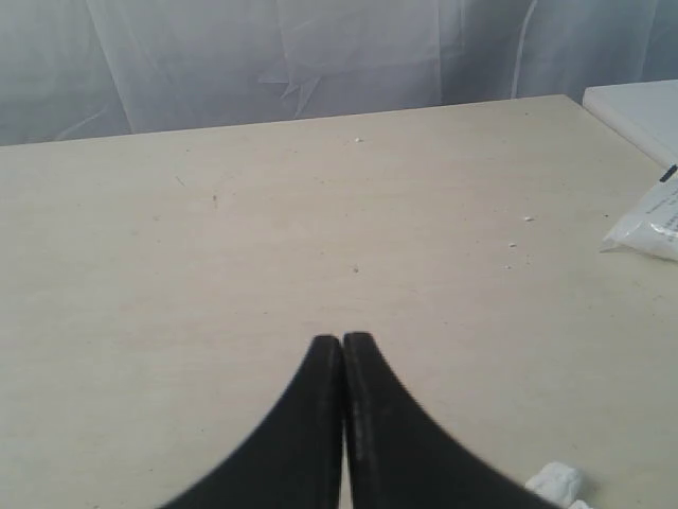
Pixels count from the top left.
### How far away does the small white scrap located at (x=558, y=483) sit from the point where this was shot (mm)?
254

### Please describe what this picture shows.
Dark gripper fingers reach over a pale, mostly empty table dotted with small specks, with a plastic bag at the right, white scraps near the bottom right and pale sheeting behind.

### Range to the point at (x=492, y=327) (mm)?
354

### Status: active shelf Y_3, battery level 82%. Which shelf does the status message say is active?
The active shelf is Y_3.

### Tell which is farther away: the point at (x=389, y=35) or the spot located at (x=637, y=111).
point at (x=389, y=35)

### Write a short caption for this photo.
Dark gripper over a mostly bare tabletop

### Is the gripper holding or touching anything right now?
No, the gripper doesn't appear to be holding anything.

